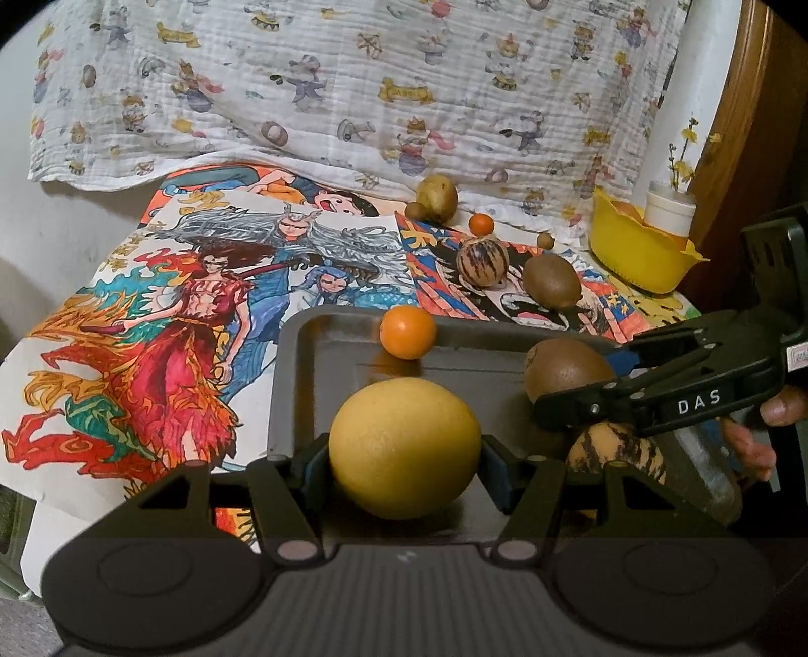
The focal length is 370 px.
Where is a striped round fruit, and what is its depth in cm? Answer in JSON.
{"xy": [484, 261], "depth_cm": 31.7}
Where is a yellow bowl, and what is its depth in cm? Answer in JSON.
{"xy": [632, 249], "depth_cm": 45.5}
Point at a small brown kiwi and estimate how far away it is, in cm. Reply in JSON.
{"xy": [551, 281], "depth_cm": 33.9}
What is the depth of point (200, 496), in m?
0.075
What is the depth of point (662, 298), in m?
0.498
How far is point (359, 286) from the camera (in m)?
0.295
